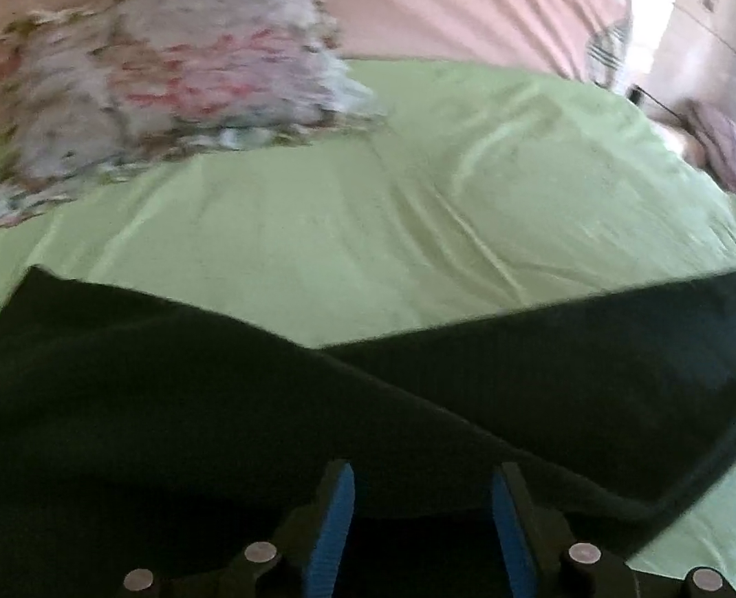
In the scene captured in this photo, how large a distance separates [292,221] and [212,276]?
0.084 meters

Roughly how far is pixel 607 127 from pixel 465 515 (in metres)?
0.695

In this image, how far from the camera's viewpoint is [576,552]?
2.44 inches

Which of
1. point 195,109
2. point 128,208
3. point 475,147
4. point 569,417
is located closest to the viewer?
point 569,417

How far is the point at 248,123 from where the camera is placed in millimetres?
426

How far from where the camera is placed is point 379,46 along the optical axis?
21.55 inches

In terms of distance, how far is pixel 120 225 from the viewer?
313mm

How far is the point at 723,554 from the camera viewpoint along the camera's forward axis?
13.6 centimetres

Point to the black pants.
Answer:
(225, 396)

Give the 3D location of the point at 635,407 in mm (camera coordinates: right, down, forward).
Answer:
(151, 57, 200)

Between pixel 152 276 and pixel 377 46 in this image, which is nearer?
pixel 152 276

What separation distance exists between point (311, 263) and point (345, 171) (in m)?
0.144

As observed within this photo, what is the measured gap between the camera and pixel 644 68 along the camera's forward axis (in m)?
0.989

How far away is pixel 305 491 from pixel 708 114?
5.826 ft

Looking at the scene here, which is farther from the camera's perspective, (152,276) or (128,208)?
(128,208)

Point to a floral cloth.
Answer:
(170,87)

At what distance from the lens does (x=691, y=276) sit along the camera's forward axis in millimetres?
318

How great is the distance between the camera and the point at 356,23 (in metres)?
0.513

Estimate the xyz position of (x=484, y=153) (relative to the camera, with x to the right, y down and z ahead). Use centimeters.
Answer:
(12.6, -16.8, 44.8)

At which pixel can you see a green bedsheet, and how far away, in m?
(431, 190), 0.387 m
